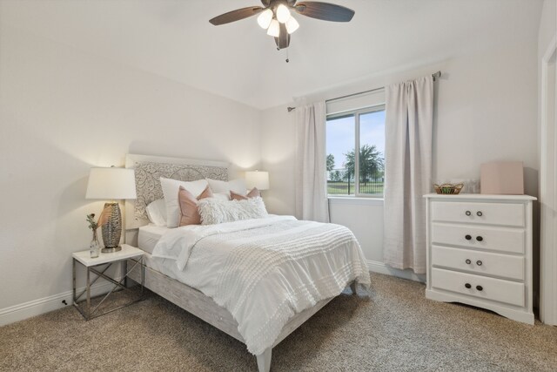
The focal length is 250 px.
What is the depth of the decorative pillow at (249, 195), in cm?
308.3
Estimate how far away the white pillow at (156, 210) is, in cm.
283.0
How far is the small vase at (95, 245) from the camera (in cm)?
221.1
